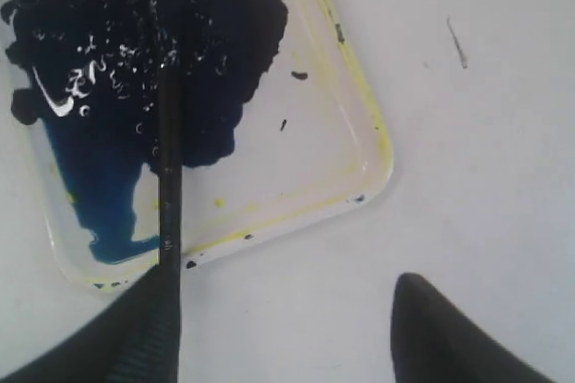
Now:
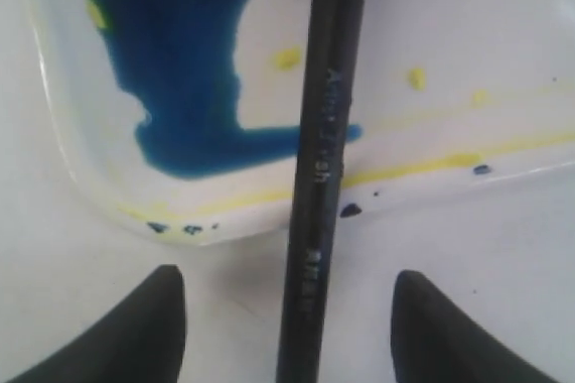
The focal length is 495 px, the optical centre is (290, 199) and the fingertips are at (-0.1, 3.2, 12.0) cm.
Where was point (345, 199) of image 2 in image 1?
[187, 259]
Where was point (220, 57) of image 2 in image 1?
[126, 206]
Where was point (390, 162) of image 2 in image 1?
[209, 240]
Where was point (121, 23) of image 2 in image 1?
[81, 199]
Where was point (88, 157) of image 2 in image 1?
[66, 260]
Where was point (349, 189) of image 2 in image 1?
[189, 255]
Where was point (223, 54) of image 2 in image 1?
[127, 205]
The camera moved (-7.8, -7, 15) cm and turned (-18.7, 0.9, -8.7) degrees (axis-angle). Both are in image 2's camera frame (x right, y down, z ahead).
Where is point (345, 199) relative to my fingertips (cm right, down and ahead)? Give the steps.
In image 1: (187, 259)
Lens distortion: small
Corrected for the turn = (187, 259) rotated by (18.7, -0.9, 8.7) degrees = (181, 79)
Disparity in x = 181 - 345 = -164 px
Pixels from centre = 181 - 290 = -109 px
Depth = (focal length * move right - pixels from centre * move ahead) / disparity = (495 * (-7.8) - (-109) * 15) / (-164) = (-3861 - (-1635)) / (-164) = -2226 / (-164) = 13.6 cm
Right of the camera = (x - centre x) * depth / focal length = (345 - 290) * 13.6 / 495 = 1.5 cm
Down from the camera = (y - centre y) * depth / focal length = (199 - 199) * 13.6 / 495 = 0.0 cm
Offset = (right, down, depth) - fingertips = (1.5, 0.0, 13.6) - (-0.1, 3.2, 12.0) = (1.6, -3.2, 1.6) cm
Is that point where the fingertips would close? no
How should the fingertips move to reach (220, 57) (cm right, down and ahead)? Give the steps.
In image 1: (126, 206)
Lens distortion: small
Corrected for the turn = (126, 206) rotated by (18.7, -0.9, 8.7) degrees = (121, 11)
Disparity in x = 121 - 220 = -99 px
Pixels from centre = 121 - 290 = -169 px
Depth = (focal length * move right - pixels from centre * move ahead) / disparity = (495 * (-7.8) - (-169) * 15) / (-99) = (-3861 - (-2535)) / (-99) = -1326 / (-99) = 13.4 cm
Right of the camera = (x - centre x) * depth / focal length = (220 - 290) * 13.4 / 495 = -1.9 cm
Down from the camera = (y - centre y) * depth / focal length = (57 - 199) * 13.4 / 495 = -3.8 cm
Offset = (right, down, depth) - fingertips = (-1.9, -3.8, 13.4) - (-0.1, 3.2, 12.0) = (-1.8, -7.0, 1.4) cm
Is that point where the fingertips would close? no
